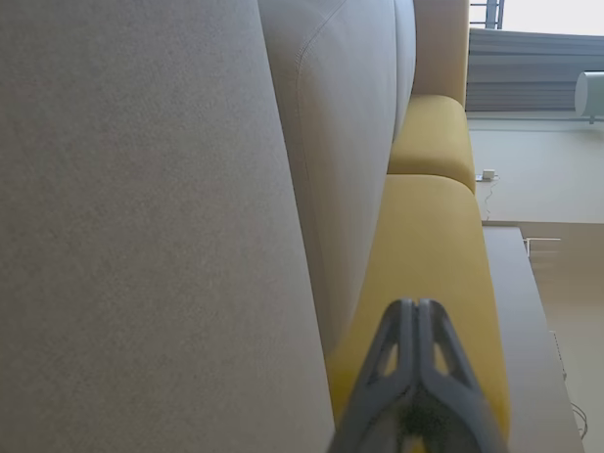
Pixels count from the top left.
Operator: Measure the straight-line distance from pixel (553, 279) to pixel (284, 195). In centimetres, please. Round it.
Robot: 188 centimeters.
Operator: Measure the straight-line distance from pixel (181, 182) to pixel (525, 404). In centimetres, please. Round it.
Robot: 115 centimeters.
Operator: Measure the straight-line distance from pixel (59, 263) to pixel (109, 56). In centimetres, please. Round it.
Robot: 8 centimeters.
